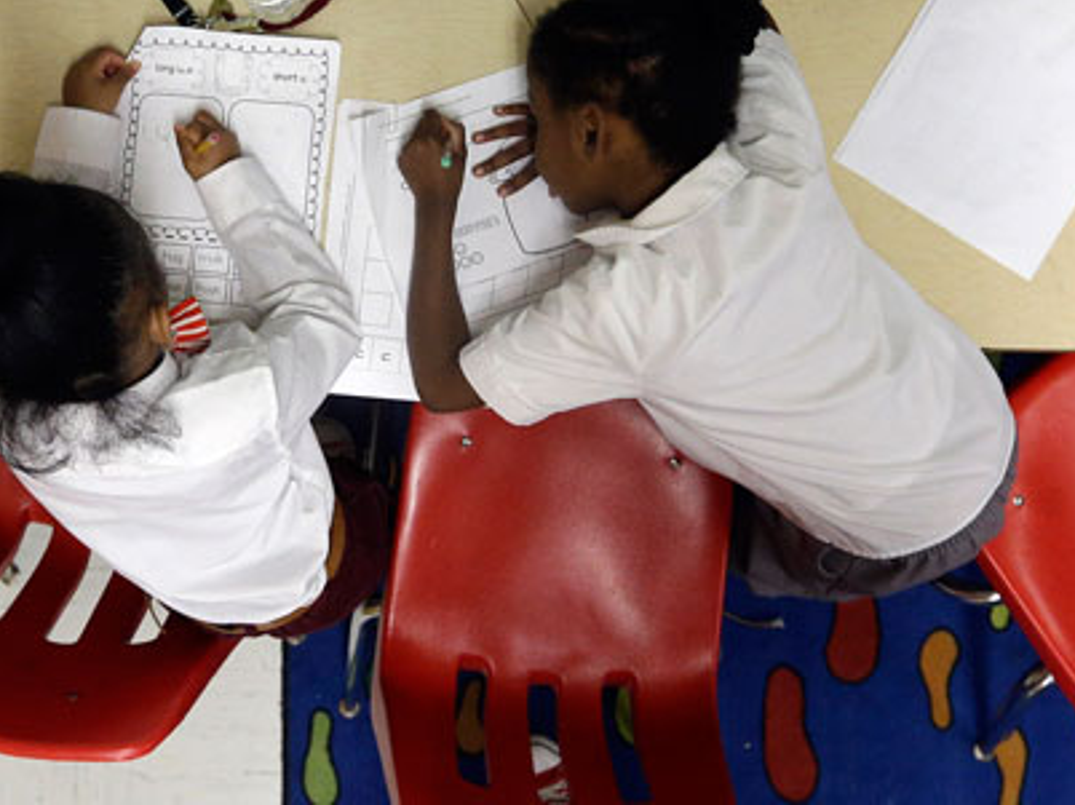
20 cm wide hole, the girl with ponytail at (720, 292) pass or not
No.
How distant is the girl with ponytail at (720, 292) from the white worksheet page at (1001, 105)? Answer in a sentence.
The straight-line distance between the white worksheet page at (1001, 105) and the girl with ponytail at (720, 292) is 36.8 cm.
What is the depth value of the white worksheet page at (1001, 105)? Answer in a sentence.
The range from the camera to the white worksheet page at (1001, 105) is 108.9 cm.
